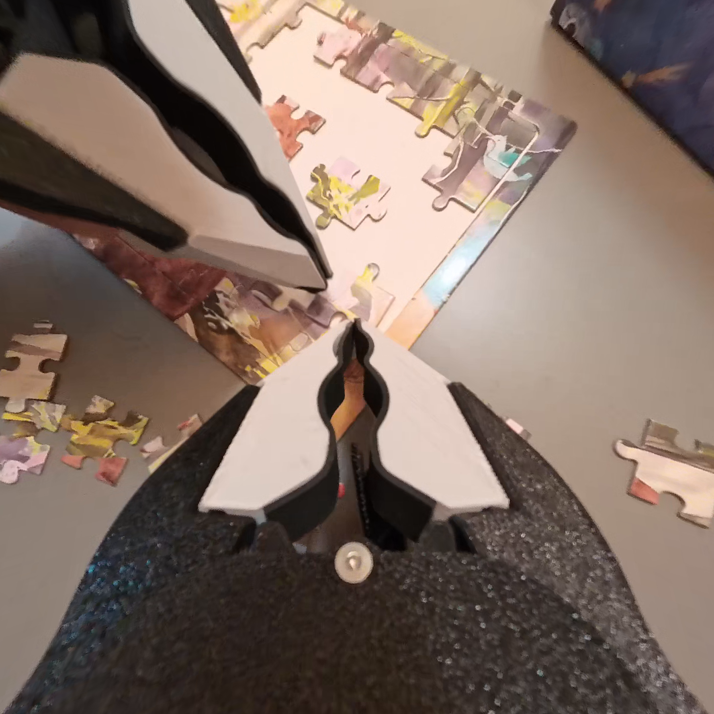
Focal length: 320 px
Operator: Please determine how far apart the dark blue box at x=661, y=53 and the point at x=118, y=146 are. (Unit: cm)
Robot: Roughly 24.1 cm in a straight line.
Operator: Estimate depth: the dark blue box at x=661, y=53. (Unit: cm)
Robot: Roughly 15.7 cm from the viewpoint.
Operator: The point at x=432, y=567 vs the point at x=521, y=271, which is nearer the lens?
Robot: The point at x=432, y=567, it seems.
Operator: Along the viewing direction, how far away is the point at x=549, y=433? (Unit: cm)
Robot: It's about 14.4 cm away.
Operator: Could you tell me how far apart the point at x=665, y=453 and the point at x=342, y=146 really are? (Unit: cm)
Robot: Approximately 21.8 cm.
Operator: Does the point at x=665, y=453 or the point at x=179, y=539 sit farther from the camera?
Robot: The point at x=665, y=453 is more distant.
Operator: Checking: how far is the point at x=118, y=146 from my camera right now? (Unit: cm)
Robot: Its depth is about 7.8 cm.
